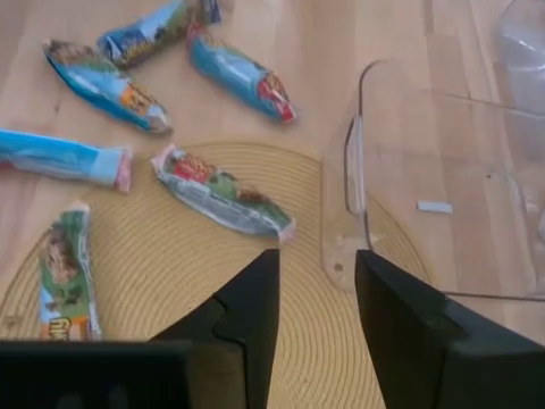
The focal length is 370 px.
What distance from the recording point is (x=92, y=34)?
348 mm

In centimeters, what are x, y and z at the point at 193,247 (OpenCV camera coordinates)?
(-6.4, 3.5, 30.1)

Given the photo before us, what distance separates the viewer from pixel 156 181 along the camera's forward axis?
31.3 cm

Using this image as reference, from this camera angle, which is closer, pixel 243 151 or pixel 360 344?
pixel 360 344

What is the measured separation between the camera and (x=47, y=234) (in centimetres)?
28.1

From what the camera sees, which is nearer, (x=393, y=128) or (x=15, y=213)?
(x=15, y=213)

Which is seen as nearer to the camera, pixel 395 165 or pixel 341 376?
pixel 341 376

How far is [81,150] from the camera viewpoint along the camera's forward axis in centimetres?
28.8

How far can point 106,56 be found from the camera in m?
0.324

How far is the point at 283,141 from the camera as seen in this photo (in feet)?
1.160

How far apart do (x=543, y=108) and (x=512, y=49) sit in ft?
0.297

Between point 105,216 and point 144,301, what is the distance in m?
0.075

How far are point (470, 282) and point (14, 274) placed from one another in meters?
0.387

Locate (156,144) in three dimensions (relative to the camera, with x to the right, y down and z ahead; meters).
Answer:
(-0.102, -0.053, 0.325)

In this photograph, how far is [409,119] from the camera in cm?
39.7

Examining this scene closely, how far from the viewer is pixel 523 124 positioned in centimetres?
43.2

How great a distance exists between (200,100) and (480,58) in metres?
0.359
